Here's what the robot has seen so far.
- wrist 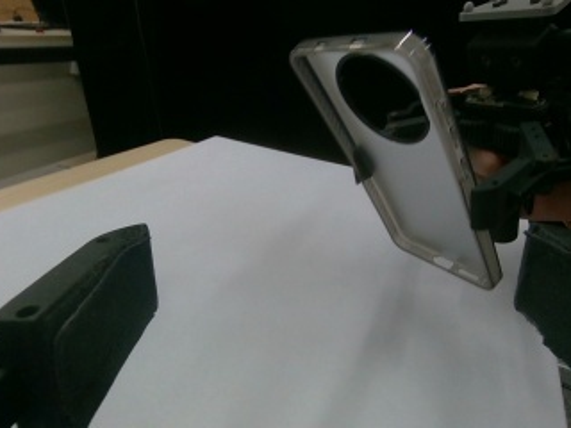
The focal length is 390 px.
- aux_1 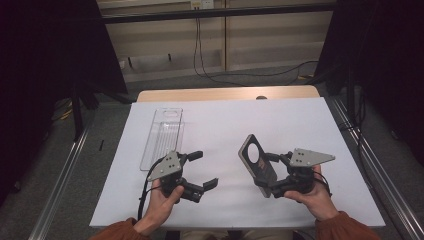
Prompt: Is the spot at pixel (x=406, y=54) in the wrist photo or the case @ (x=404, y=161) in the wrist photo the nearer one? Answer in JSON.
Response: {"estimate": "spot at pixel (x=406, y=54) in the wrist photo"}

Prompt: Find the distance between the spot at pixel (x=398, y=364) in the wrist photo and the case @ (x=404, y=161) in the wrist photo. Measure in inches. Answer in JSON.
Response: {"estimate_in": 5.2}

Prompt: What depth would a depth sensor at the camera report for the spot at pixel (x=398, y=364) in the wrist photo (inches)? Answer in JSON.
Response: {"estimate_in": 9.7}

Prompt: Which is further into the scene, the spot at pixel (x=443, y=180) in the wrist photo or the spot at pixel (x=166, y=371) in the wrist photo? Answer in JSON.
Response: {"estimate": "spot at pixel (x=166, y=371) in the wrist photo"}

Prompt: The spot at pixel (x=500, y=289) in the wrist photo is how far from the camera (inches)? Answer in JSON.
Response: {"estimate_in": 12.8}

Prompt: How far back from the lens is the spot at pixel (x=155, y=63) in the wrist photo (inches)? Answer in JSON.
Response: {"estimate_in": 57.6}

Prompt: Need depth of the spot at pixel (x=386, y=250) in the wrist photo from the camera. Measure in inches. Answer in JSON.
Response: {"estimate_in": 14.6}

